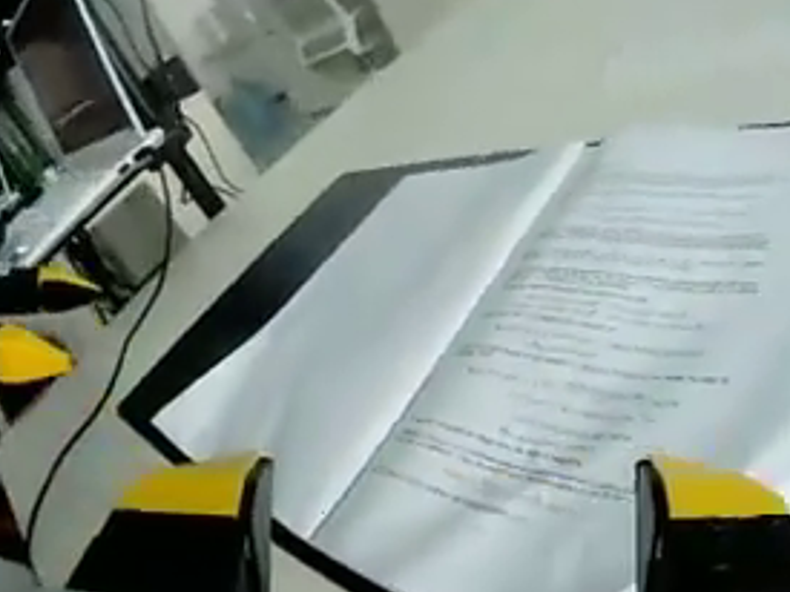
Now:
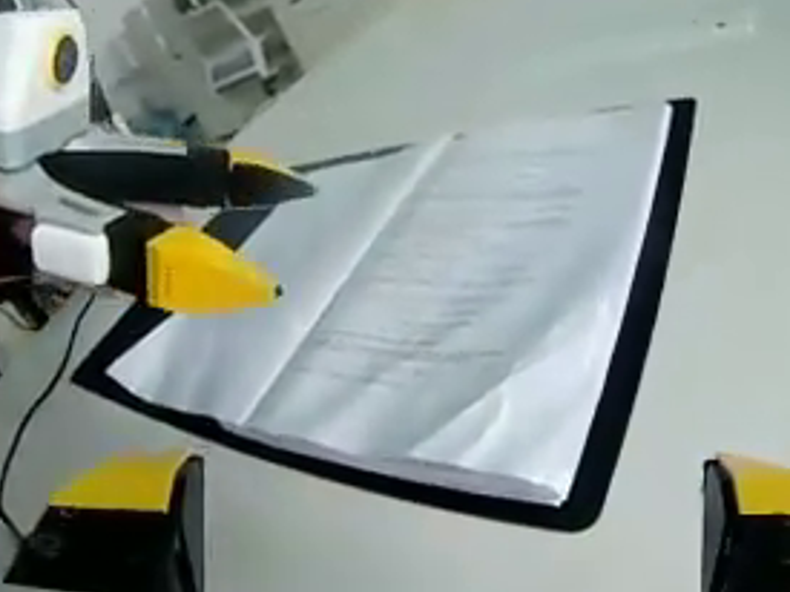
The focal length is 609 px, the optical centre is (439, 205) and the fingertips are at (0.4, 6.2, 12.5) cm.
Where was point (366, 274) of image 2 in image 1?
[476, 339]
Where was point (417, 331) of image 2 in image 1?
[552, 437]
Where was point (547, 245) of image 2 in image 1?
[731, 313]
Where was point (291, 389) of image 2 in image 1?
[374, 500]
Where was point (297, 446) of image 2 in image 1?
[381, 584]
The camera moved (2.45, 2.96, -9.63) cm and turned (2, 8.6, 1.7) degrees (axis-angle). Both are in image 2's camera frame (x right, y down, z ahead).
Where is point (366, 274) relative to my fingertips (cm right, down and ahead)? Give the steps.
In image 1: (476, 339)
Lens distortion: small
Without the rotation = (476, 339) rotated by (-2, -8.6, -1.7) degrees = (389, 362)
Shift in y = 362 - 274 = 88 px
Pixels from centre = 362 - 205 = 157 px
Depth = (focal length * move down - pixels from centre * move ahead) / shift = (609 * 2.96 - 157 * (-9.63)) / 88 = (1802.64 - (-1511.91)) / 88 = 3314.55 / 88 = 37.7 cm
Right of the camera = (x - centre x) * depth / focal length = (366 - 439) * 37.7 / 609 = -4.5 cm
Down from the camera = (y - centre y) * depth / focal length = (274 - 205) * 37.7 / 609 = 4.3 cm
Offset = (right, down, depth) - fingertips = (-4.5, 4.3, 37.7) - (0.4, 6.2, 12.5) = (-4.9, -1.9, 25.2) cm
Between the fingers? no
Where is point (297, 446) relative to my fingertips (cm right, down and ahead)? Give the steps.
In image 1: (381, 584)
Lens distortion: too large to triangulate
Depth by eye ~ 28.5 cm
Right of the camera ~ -7.2 cm
Down from the camera ~ 12.2 cm
Offset = (right, down, depth) - fingertips = (-7.2, 12.2, 28.5) - (0.4, 6.2, 12.5) = (-7.6, 6.0, 16.0) cm
Between the fingers? no
